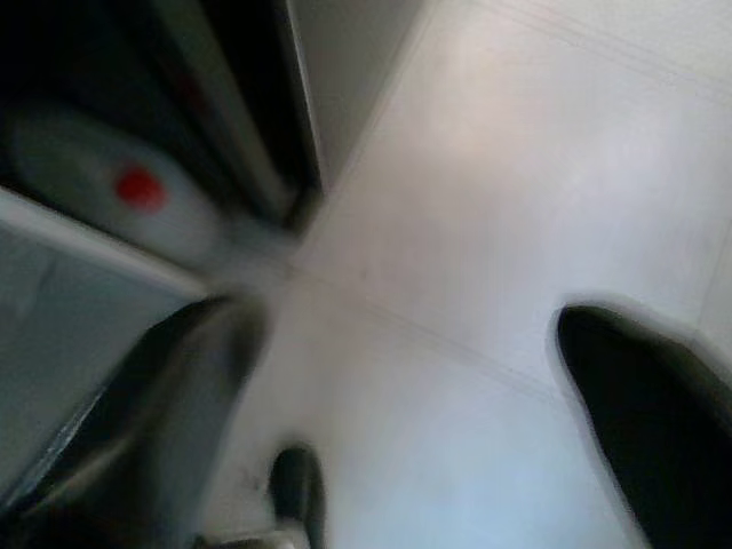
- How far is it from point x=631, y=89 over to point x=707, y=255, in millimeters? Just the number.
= 295
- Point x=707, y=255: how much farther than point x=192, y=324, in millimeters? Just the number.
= 638
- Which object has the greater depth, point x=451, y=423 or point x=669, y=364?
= point x=451, y=423
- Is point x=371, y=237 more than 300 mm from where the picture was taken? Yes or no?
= Yes.
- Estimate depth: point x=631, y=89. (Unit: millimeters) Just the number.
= 761
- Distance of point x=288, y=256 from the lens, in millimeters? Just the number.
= 691
